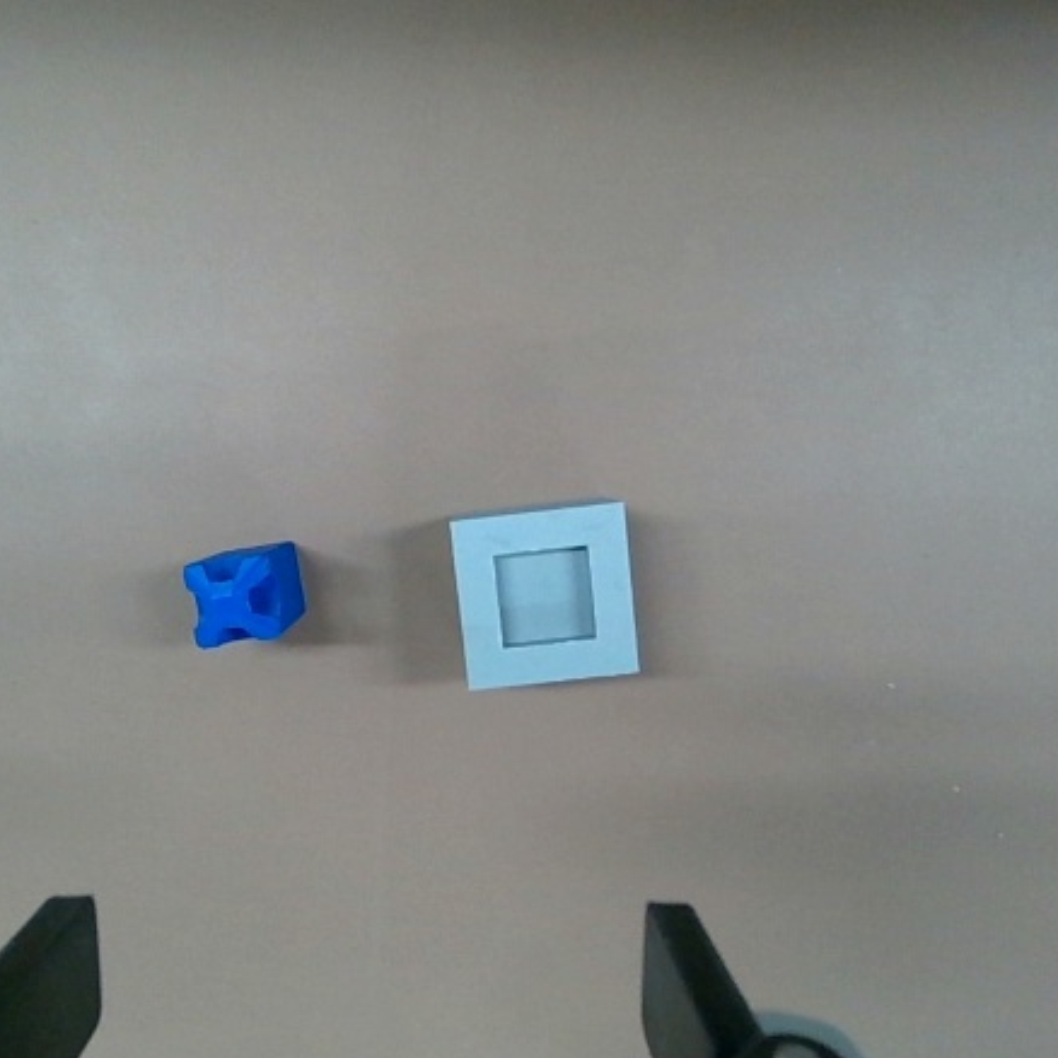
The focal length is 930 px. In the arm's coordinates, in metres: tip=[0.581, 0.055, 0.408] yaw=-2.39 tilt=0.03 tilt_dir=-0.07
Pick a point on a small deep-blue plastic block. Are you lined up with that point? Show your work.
Small deep-blue plastic block: pixel (250, 593)
Spot straight below the gripper: (446, 596)
Error right in the image ≈ -0.101 m
Error up in the image ≈ 0.014 m
Image right, in the arm's axes = (cos(yaw), sin(yaw)) = (cos(-2.39), sin(-2.39)) = (-0.731, -0.683)
Image up, in the arm's axes = (-sin(yaw), cos(yaw)) = (0.683, -0.731)
Move = error right × image right + error up × image up = -0.101 × (-0.731, -0.683) + 0.014 × (0.683, -0.731) = (0.083, 0.059) m
Target = tip + move = (0.581, 0.055) + (0.083, 0.059) = (0.664, 0.114) m
Distance to move = √(0.083² + 0.059²) = 0.102 m
Lined up (within 0.02 m)? 0.102 ≥ 0.02, so no
